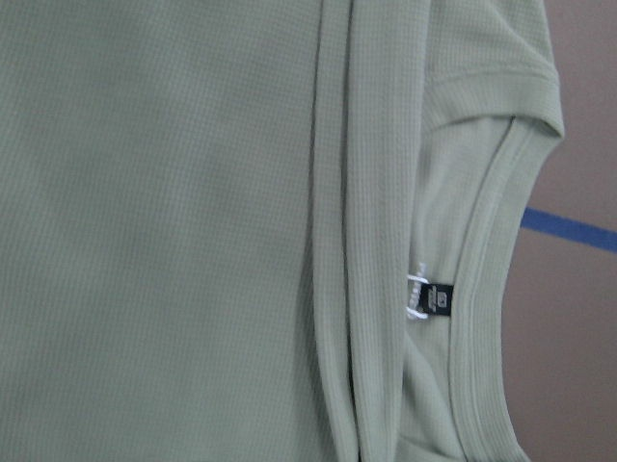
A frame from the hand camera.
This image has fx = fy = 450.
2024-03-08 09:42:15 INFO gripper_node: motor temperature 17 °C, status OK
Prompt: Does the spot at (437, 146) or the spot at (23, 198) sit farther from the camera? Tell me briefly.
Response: Farther: the spot at (437, 146)

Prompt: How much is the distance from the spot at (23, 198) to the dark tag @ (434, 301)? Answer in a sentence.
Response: I'd say 6.9 inches.

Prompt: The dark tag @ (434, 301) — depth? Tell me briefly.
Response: Close to 7.9 inches.

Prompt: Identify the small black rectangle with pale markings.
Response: It is a clothing label sewn inside a neckline.

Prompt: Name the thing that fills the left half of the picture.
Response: It is a light green, finely textured garment.

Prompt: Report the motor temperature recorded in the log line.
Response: 17 °C

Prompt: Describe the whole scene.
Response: A pale green garment with a fine waffle-like texture lies folded on a brownish surface, with its neckline toward the right. A small dark label shows inside the neckline, and a blue stripe crosses the surface at the right edge.

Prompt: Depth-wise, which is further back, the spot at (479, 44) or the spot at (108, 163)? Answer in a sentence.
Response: The spot at (479, 44) is more distant.

